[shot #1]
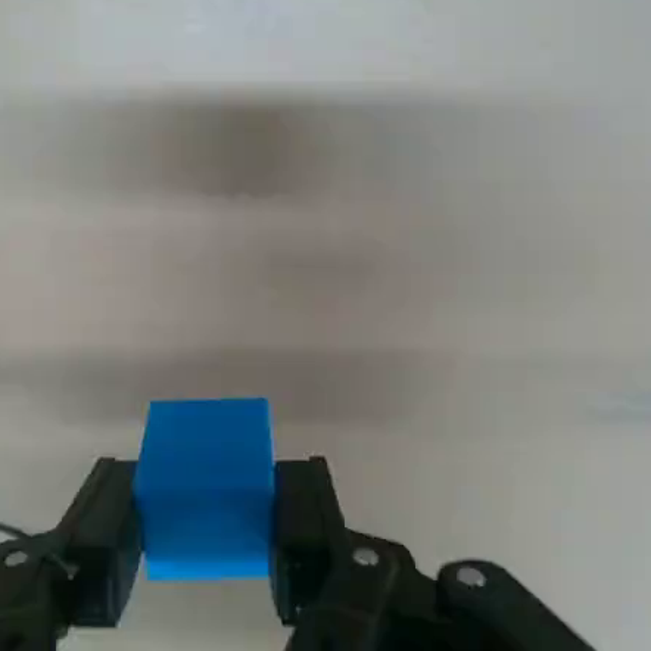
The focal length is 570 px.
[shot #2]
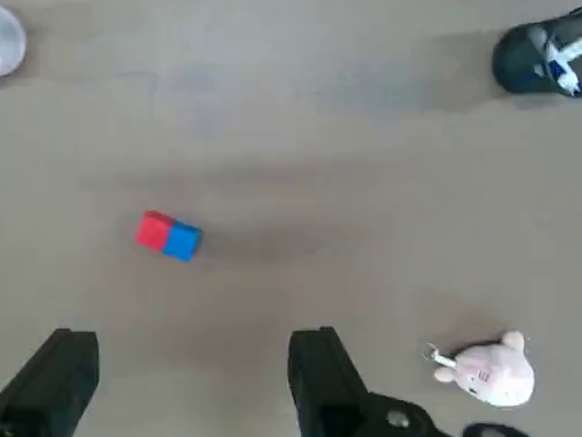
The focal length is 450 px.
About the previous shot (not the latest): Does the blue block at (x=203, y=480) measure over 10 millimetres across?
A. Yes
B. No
A
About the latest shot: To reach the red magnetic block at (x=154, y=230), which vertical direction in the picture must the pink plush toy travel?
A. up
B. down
A
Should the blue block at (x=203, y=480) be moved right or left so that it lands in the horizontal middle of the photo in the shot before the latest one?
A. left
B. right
B
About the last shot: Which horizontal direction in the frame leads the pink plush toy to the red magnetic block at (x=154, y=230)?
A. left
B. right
A
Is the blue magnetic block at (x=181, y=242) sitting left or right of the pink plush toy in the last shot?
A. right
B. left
B
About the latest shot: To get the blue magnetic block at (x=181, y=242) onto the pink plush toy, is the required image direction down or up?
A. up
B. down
B
